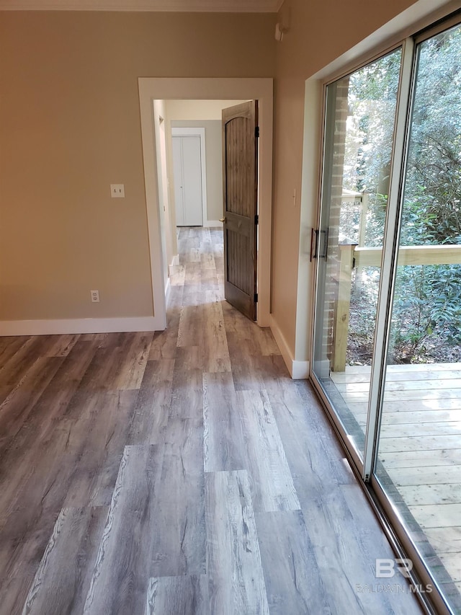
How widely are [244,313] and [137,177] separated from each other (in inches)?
65.1

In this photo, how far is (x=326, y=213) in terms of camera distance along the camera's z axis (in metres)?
2.70

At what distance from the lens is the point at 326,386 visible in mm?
2816

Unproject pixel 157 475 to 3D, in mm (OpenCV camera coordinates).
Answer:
(-366, 840, 2188)

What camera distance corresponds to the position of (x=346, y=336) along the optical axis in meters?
2.45

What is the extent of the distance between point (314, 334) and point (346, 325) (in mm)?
555

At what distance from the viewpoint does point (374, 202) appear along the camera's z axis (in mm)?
1955

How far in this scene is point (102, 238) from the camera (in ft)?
12.4

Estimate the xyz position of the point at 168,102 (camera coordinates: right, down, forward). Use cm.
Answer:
(-89, -293, 625)

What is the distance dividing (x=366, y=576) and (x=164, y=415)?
1.44 m

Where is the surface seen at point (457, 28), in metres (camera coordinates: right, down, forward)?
(0.67, -0.82, 1.29)

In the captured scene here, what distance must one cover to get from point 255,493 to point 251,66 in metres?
3.14

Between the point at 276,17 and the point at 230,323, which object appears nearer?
the point at 276,17

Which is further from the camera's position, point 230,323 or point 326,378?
point 230,323

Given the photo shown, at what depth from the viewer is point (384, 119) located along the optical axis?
1.86 meters

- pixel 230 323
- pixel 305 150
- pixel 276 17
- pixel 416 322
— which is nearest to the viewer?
pixel 416 322

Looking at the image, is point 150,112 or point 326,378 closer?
point 326,378

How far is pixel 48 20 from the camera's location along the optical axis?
3.27m

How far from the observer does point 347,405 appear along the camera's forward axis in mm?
2479

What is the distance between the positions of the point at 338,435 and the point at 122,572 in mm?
1315

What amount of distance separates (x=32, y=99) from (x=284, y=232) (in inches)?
87.7

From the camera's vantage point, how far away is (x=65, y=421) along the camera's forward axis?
266cm

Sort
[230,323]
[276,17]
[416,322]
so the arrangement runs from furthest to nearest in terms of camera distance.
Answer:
1. [230,323]
2. [276,17]
3. [416,322]
